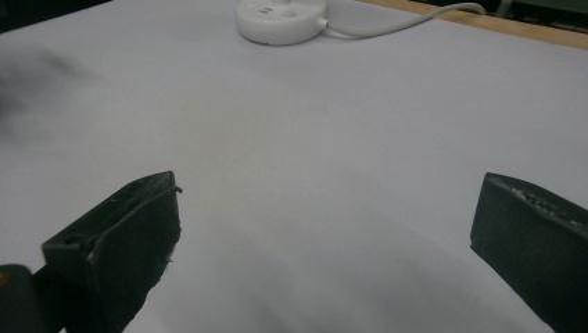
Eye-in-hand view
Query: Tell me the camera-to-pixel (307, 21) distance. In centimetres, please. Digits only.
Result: 34.3
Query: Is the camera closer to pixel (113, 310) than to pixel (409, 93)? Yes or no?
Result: Yes.
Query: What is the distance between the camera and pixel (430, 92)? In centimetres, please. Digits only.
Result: 28.2
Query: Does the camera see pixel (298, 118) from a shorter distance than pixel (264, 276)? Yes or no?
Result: No.
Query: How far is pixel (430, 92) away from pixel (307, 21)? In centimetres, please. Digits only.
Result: 16.0
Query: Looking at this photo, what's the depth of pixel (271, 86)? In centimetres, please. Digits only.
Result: 30.2
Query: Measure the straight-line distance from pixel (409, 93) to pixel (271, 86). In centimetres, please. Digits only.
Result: 13.3
